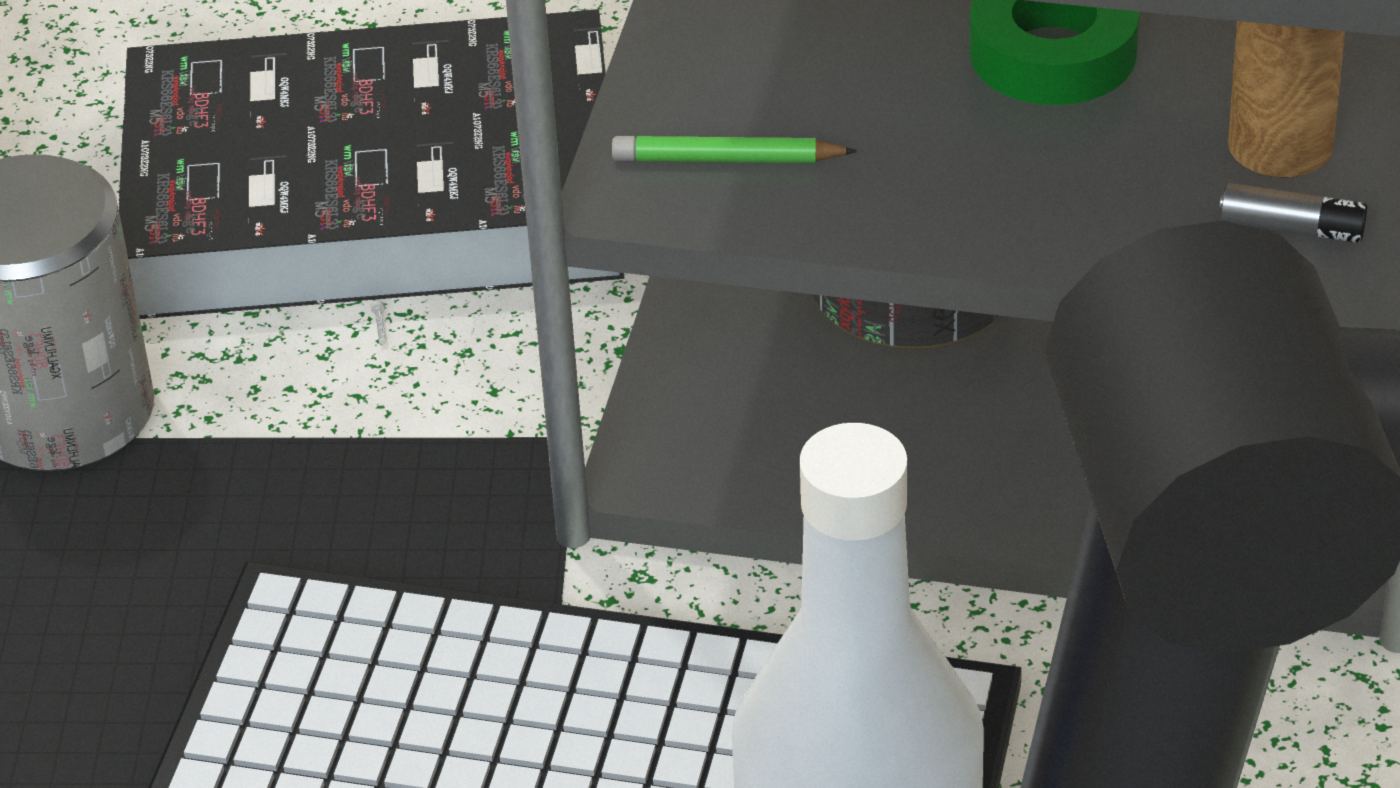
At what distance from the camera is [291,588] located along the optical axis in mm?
1396

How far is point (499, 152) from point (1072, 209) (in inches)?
12.56

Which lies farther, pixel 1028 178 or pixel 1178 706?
pixel 1028 178

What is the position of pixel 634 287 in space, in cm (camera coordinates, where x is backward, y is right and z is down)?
(-154.1, -2.7, -4.5)

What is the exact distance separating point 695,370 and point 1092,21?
21.9 cm

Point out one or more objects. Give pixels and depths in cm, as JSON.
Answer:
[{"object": "pen", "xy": [724, 149], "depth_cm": 134.7}, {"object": "cylinder", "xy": [1284, 97], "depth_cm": 130.8}]

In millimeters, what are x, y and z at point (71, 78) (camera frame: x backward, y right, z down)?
(-1660, -284, -142)

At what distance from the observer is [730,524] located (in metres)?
1.42

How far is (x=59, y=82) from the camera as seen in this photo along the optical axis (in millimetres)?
1658

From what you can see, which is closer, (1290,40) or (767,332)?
(1290,40)

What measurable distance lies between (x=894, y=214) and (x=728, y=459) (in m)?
0.16

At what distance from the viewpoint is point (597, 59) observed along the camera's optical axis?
1.60 metres

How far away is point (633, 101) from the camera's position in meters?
1.38

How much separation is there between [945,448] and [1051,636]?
95 mm

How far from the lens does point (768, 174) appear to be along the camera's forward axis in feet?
4.42

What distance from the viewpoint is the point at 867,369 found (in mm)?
1475

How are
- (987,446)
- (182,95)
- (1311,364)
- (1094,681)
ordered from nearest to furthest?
(1311,364)
(1094,681)
(987,446)
(182,95)

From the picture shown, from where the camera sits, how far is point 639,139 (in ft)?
4.43
